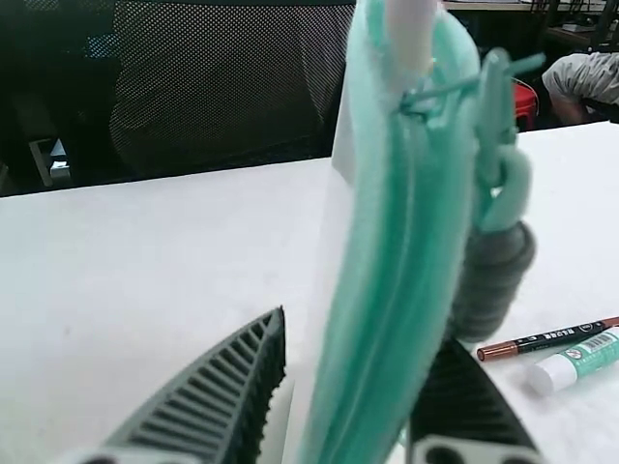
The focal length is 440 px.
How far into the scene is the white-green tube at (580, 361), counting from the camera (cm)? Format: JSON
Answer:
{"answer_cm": 27.6}
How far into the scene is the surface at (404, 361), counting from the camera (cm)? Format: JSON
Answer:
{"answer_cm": 8.9}
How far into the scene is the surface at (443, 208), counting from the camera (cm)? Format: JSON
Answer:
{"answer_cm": 8.3}
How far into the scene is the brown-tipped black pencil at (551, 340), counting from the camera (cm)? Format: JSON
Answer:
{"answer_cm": 30.2}
